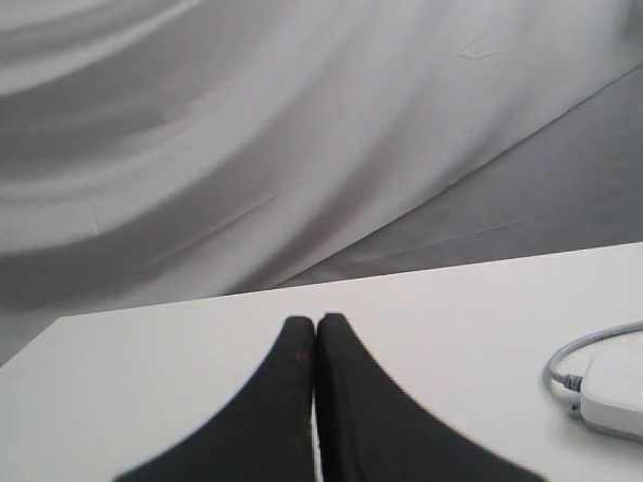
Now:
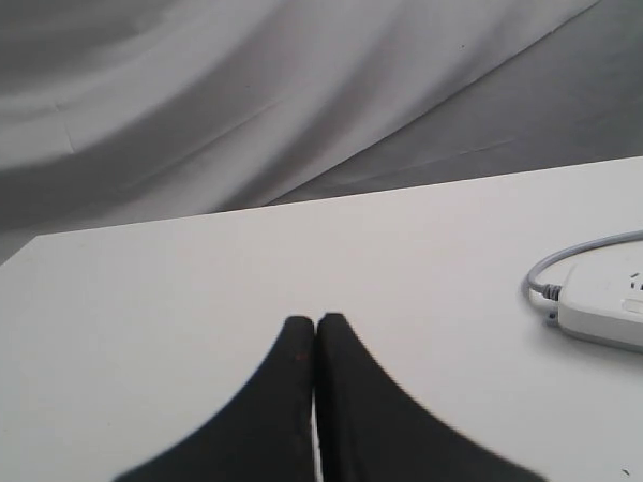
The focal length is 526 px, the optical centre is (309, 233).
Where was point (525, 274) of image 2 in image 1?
[546, 363]
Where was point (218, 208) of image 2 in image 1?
[236, 287]
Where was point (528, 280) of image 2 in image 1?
[549, 369]
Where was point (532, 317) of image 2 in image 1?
[554, 408]
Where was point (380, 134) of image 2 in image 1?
[395, 214]
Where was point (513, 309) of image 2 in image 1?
[535, 399]
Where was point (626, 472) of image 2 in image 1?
out of view
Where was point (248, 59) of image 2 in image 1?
[267, 145]
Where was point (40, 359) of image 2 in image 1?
[57, 446]
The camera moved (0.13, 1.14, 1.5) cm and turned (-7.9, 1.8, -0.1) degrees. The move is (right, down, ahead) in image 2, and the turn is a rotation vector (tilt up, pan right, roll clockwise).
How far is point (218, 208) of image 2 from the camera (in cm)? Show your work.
In image 1: (236, 287)
Lens distortion: small
With the camera's turn undone = (236, 287) rotated by (7.9, -1.8, 0.1) degrees = (219, 214)
Shift in y = 214 - 208 = 6 px, too small to triangulate
Depth ~ 125.8 cm
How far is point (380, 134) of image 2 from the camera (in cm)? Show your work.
In image 1: (395, 214)
Lens distortion: small
With the camera's turn undone = (395, 214) rotated by (7.9, -1.8, 0.1) degrees = (379, 141)
Shift in y = 141 - 134 = 7 px, too small to triangulate
Depth ~ 118.4 cm
